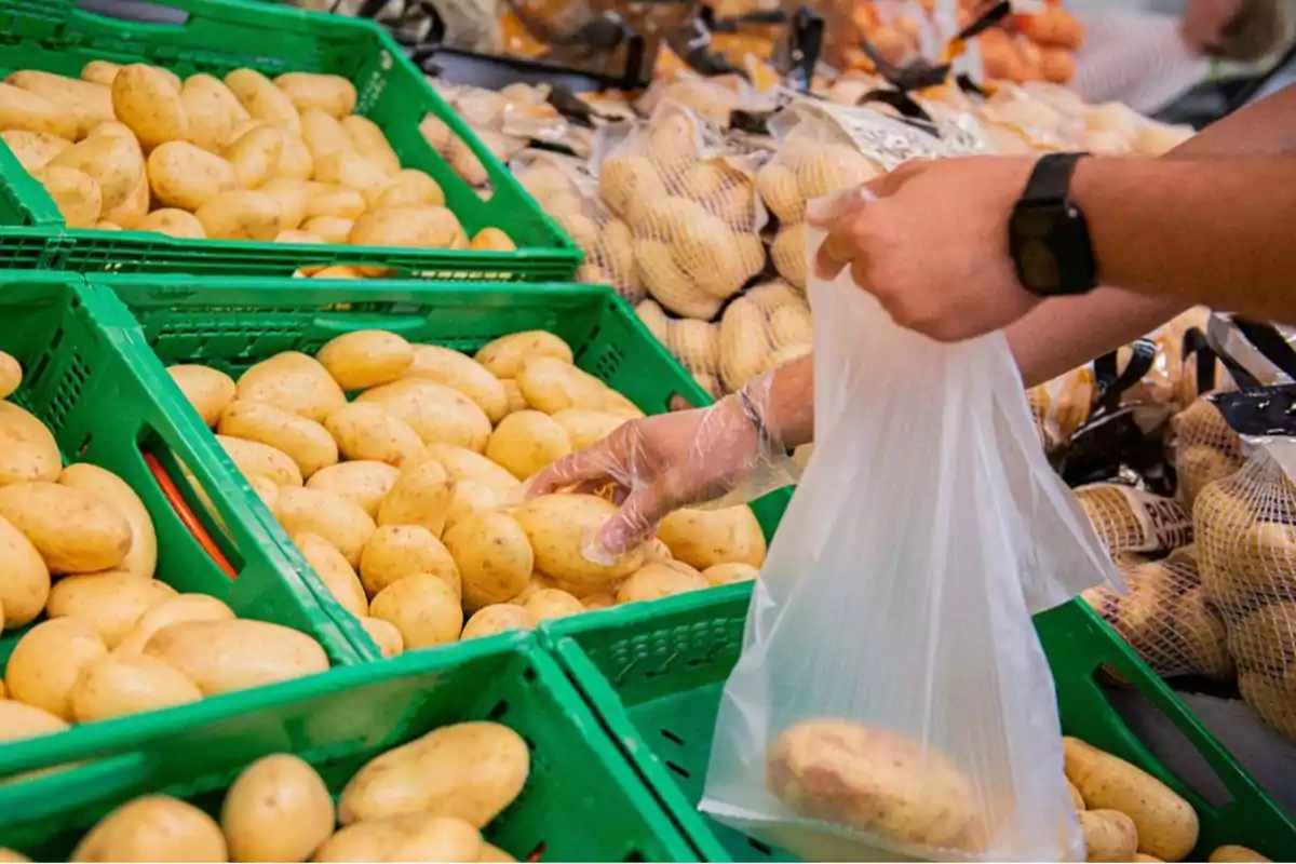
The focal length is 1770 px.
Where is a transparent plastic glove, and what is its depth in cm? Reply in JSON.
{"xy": [678, 463], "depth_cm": 112.1}
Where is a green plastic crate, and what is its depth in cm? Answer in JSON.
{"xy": [407, 312], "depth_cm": 131.6}
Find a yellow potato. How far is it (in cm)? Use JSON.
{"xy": [441, 774], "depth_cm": 87.7}
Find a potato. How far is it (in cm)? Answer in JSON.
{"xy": [874, 783], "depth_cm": 92.9}
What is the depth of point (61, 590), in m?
0.962
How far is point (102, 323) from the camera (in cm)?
108.1
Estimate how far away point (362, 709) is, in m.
0.878
